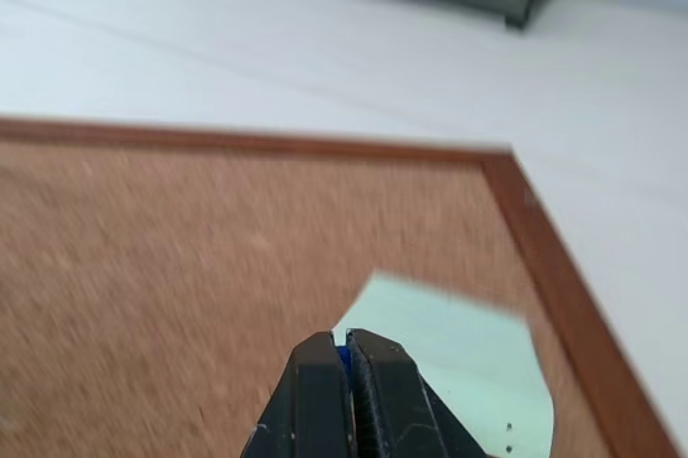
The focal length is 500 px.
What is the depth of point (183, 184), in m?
0.20
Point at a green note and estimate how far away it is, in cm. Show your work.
Position in the image: (461, 367)
Opposite edges: (365, 284), (553, 421)
Size in the image = sqrt((553 - 365)^2 + (421 - 284)^2) = 233 px
True size: about 6.8 cm
Depth = focal length * true size / size in the image = 500 * 6.8 / 233 = 14.6 cm
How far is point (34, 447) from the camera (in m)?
0.12
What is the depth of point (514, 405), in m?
0.13
